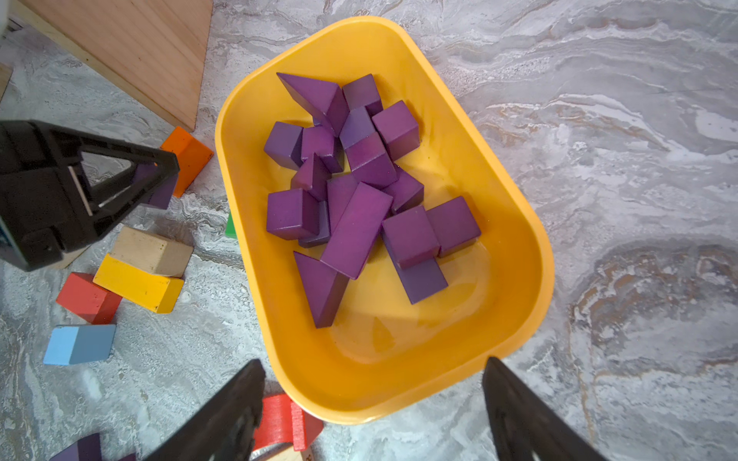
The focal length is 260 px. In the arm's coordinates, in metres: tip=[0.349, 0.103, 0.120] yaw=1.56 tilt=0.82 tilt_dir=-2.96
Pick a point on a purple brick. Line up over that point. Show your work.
Purple brick: at (347, 250)
Spot straight below the gripper: (399, 349)
Offset right in the image ≈ -0.031 m
Offset up in the image ≈ 0.062 m
Image right, in the arm's axes = (cos(yaw), sin(yaw)) = (cos(1.56), sin(1.56)) = (0.011, 1.000)
Image up, in the arm's axes = (-sin(yaw), cos(yaw)) = (-1.000, 0.011)
Move = offset right × image right + offset up × image up = -0.031 × (0.011, 1.000) + 0.062 × (-1.000, 0.011) = (-0.062, -0.030) m
Goal = tip + move = (0.349, 0.103) + (-0.062, -0.030) = (0.287, 0.073) m
Length of the move = √((-0.062)² + (-0.030)²) = 0.069 m
Lined up before the move (within 0.02 m)? 0.069 ≥ 0.02, so no
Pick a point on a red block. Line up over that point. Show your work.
Red block: at (83, 296)
Spot straight below the gripper: (399, 349)
Offset right in the image ≈ -0.304 m
Offset up in the image ≈ 0.037 m
Image right, in the arm's axes = (cos(yaw), sin(yaw)) = (cos(1.56), sin(1.56)) = (0.011, 1.000)
Image up, in the arm's axes = (-sin(yaw), cos(yaw)) = (-1.000, 0.011)
Move = offset right × image right + offset up × image up = -0.304 × (0.011, 1.000) + 0.037 × (-1.000, 0.011) = (-0.040, -0.304) m
Goal = tip + move = (0.349, 0.103) + (-0.040, -0.304) = (0.309, -0.201) m
Length of the move = √((-0.040)² + (-0.304)²) = 0.307 m
Lined up before the move (within 0.02 m)? 0.307 ≥ 0.02, so no
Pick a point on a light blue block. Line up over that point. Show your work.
Light blue block: at (78, 344)
Spot straight below the gripper: (399, 349)
Offset right in the image ≈ -0.276 m
Offset up in the image ≈ -0.002 m
Image right, in the arm's axes = (cos(yaw), sin(yaw)) = (cos(1.56), sin(1.56)) = (0.011, 1.000)
Image up, in the arm's axes = (-sin(yaw), cos(yaw)) = (-1.000, 0.011)
Move = offset right × image right + offset up × image up = -0.276 × (0.011, 1.000) + (-0.002) × (-1.000, 0.011) = (-0.001, -0.276) m
Goal = tip + move = (0.349, 0.103) + (-0.001, -0.276) = (0.348, -0.173) m
Length of the move = √((-0.001)² + (-0.276)²) = 0.276 m
Lined up before the move (within 0.02 m)? 0.276 ≥ 0.02, so no
